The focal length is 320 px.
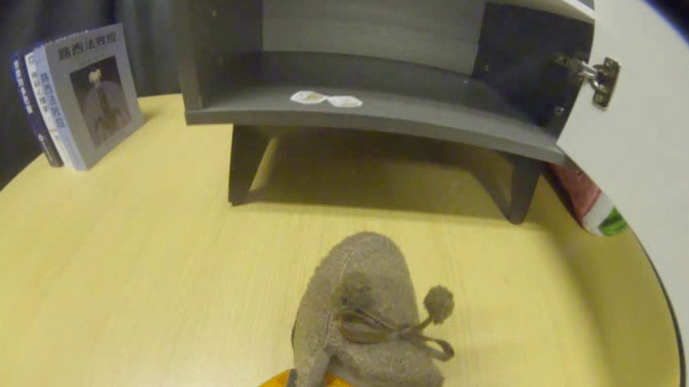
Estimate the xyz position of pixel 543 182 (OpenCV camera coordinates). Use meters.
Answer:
(0.348, -0.042, 0.475)

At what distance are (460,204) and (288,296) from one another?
0.25 meters

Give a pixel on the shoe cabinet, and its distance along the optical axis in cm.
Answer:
[381,39], 46.1 cm

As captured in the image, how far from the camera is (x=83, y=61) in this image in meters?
0.29

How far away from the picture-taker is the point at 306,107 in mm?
255

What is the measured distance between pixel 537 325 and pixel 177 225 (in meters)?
0.39

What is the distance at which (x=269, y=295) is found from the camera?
24.7 cm

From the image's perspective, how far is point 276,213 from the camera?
32.2cm

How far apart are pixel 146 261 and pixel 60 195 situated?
0.758 feet

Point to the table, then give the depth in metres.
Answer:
(110, 281), 0.222 metres

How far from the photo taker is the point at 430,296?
26.3 centimetres

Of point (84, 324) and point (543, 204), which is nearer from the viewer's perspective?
point (84, 324)

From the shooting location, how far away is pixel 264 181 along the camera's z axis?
0.36 meters

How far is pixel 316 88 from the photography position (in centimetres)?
29.9

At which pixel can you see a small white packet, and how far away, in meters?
[332,100], 0.272 meters

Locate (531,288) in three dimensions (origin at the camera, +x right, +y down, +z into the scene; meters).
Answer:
(0.207, 0.104, 0.286)

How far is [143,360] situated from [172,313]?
5.4cm

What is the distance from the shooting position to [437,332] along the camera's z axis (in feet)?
0.77

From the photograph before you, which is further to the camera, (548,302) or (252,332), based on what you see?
(548,302)

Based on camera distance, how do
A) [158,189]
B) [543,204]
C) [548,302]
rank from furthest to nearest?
[543,204]
[158,189]
[548,302]
